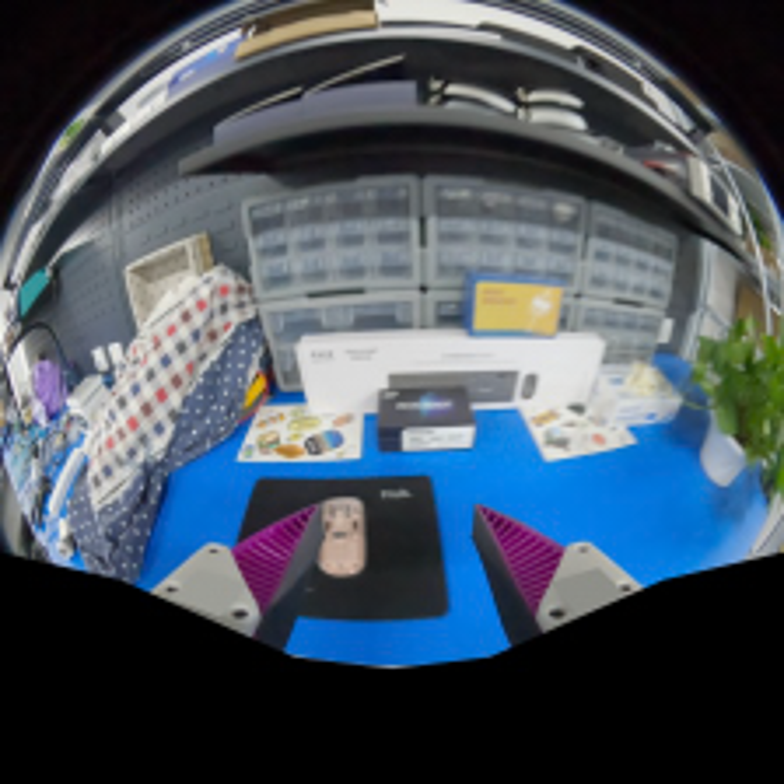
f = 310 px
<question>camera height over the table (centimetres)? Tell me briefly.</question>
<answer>It's 34.4 cm up.</answer>
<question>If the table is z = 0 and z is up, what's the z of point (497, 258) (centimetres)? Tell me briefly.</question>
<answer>Its height is 25.7 cm.</answer>
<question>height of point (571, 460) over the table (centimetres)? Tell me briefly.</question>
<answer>Its height is 0.0 cm.</answer>
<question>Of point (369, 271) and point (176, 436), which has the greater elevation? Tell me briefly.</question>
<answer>It's point (369, 271).</answer>
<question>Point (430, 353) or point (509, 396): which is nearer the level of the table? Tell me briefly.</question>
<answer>It's point (509, 396).</answer>
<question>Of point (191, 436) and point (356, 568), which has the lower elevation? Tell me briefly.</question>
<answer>It's point (356, 568).</answer>
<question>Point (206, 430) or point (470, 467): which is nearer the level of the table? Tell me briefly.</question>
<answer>It's point (470, 467).</answer>
